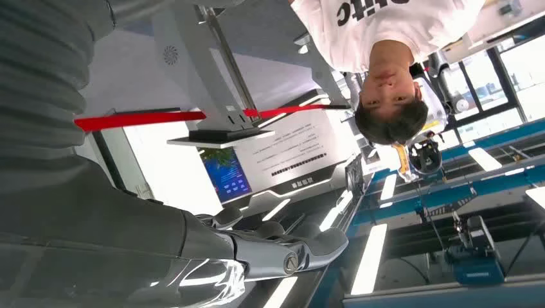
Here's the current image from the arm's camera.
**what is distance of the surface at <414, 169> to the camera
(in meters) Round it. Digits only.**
1.92

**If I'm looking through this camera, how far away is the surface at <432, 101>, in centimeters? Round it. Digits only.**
175

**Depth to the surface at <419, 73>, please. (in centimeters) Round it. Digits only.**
176

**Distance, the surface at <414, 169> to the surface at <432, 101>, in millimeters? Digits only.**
466

